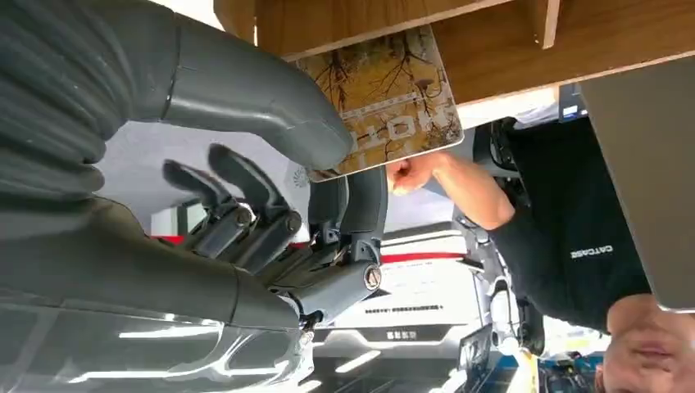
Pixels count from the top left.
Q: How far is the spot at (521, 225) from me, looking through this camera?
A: approx. 701 millimetres
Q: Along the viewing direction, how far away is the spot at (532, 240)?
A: approx. 697 millimetres
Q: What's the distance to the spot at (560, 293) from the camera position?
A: approx. 680 millimetres
